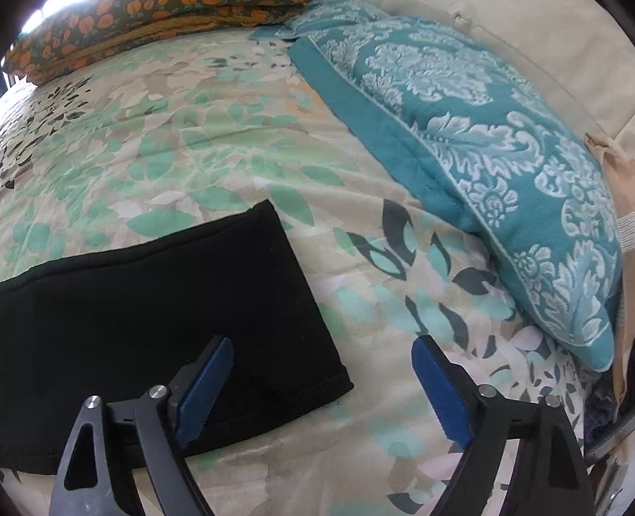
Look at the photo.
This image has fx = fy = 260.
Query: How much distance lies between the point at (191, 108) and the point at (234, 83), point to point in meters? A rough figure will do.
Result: About 0.09 meters.
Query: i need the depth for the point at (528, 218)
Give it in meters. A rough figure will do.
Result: About 0.14 meters.
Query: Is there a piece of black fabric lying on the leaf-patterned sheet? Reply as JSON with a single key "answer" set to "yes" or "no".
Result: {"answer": "yes"}
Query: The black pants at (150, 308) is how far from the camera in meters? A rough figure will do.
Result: About 0.12 meters.
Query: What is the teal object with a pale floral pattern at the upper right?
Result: A pillow
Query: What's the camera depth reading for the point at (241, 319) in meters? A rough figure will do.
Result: About 0.13 meters.
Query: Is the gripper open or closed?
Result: The gripper is open.
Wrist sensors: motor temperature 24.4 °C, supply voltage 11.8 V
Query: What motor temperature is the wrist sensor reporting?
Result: The motor temperature is 24.4 °C.
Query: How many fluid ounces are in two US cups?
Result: 16 fluid ounces
